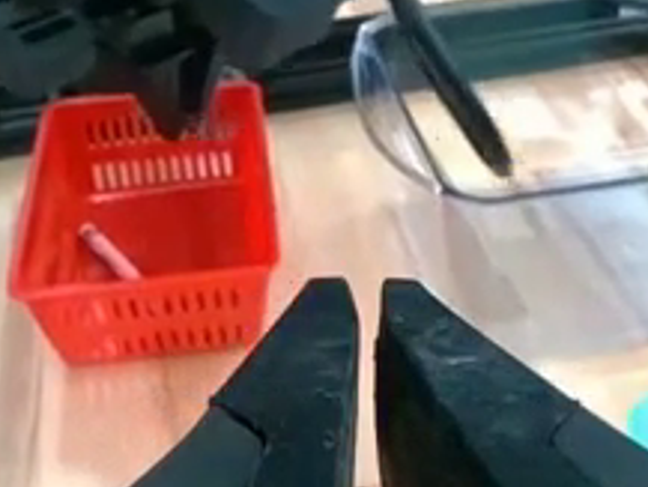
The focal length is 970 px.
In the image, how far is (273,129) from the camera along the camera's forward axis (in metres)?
0.577

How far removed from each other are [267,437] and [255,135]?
421 millimetres

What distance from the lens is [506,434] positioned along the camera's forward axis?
0.072m

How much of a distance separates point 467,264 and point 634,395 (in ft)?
0.293

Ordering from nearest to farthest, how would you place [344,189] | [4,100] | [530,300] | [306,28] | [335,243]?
[306,28] < [530,300] < [335,243] < [344,189] < [4,100]

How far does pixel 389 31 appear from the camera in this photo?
1.571 feet

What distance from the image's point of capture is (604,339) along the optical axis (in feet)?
1.426

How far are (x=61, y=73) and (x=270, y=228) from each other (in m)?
0.111

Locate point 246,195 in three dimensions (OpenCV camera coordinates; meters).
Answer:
(-0.041, -0.025, 0.501)

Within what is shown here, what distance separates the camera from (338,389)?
0.260ft

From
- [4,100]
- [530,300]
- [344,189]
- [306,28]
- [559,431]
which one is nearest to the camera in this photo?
[559,431]

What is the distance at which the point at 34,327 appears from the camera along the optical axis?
0.455 meters

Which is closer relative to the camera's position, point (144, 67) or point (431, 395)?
point (431, 395)

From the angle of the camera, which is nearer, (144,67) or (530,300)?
(144,67)

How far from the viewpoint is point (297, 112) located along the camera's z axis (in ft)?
1.937

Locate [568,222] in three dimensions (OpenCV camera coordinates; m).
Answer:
(0.092, -0.008, 0.369)

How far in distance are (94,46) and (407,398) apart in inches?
11.89

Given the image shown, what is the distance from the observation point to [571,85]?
1.966ft

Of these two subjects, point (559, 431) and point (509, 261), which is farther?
point (509, 261)

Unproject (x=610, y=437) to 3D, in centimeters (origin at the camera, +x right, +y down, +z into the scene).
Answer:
(2.1, 1.4, 7.2)

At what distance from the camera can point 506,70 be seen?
1.999 feet

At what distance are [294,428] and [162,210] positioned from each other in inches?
17.78

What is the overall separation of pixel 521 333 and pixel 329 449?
37.2 cm
